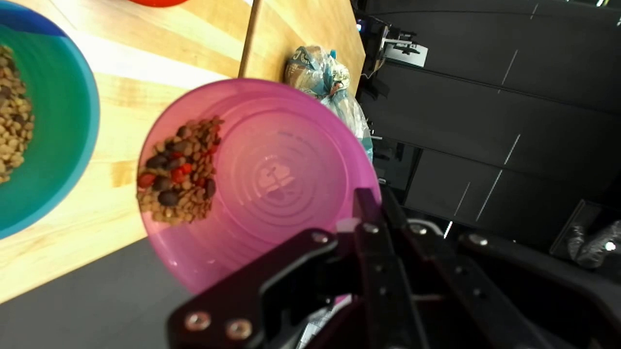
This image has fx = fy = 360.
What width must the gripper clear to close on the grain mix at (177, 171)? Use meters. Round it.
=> I'd put it at 0.03 m.
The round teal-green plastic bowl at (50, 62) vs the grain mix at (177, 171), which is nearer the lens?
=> The grain mix is closest.
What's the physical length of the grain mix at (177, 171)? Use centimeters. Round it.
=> About 5 cm, I think.
